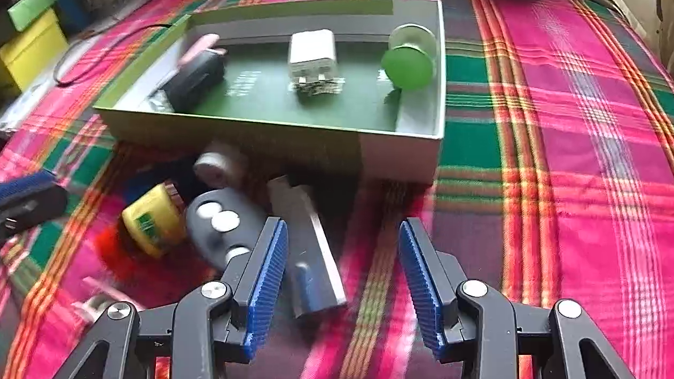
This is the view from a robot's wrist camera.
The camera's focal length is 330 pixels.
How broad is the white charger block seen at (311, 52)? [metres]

0.033 metres

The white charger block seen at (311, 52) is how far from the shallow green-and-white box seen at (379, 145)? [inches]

4.1 inches

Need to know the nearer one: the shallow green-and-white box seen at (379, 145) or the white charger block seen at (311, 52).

The shallow green-and-white box

